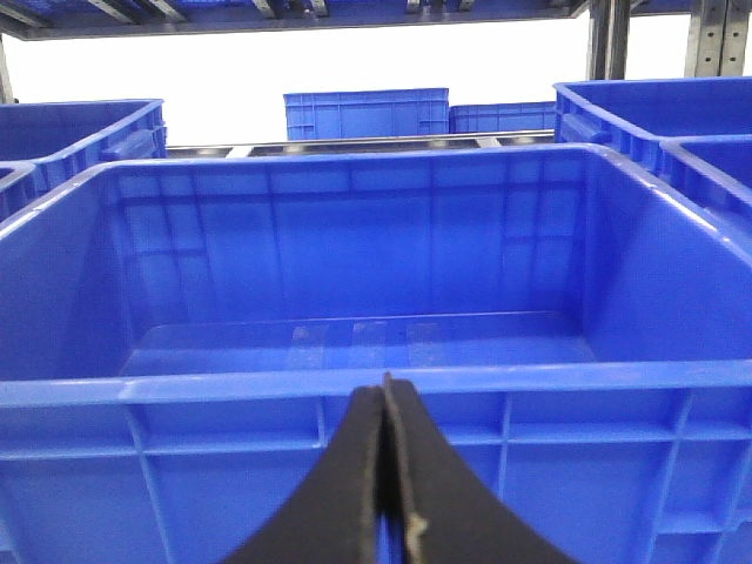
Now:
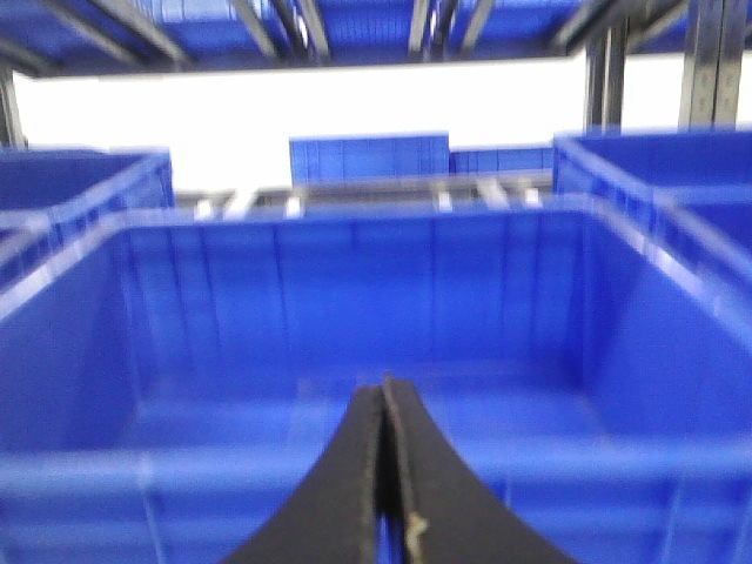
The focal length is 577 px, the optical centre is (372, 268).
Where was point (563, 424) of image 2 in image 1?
hidden
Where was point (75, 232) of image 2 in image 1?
[63, 180]
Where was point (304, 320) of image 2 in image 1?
[300, 266]
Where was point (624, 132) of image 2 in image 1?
[628, 80]
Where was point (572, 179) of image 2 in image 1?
[575, 129]
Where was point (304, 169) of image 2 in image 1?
[301, 128]
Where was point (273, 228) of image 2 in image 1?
[266, 170]
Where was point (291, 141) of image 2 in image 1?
[287, 95]
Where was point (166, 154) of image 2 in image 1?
[157, 105]
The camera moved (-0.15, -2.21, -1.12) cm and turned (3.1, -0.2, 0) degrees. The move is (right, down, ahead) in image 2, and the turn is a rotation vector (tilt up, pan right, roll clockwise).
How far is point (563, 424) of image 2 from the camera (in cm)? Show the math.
Same point in image 1: hidden, so can't triangulate
Estimated depth ≈ 48.4 cm
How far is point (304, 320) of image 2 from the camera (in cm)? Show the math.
Same point in image 1: (300, 266)
Lens distortion: small
Corrected for the turn = (300, 266) rotated by (-3.1, 0.2, 0) degrees = (302, 297)
Parallax in y = 297 - 320 = -23 px
Pixels from centre = 297 - 268 = 29 px
Depth = (focal length × move down - pixels from centre × move ahead) / parallax = (577 × (-2.21) - 29 × (-1.12)) / (-23) = (-1275.17 - (-32.48)) / (-23) = -1242.69 / (-23) = 54.0 cm
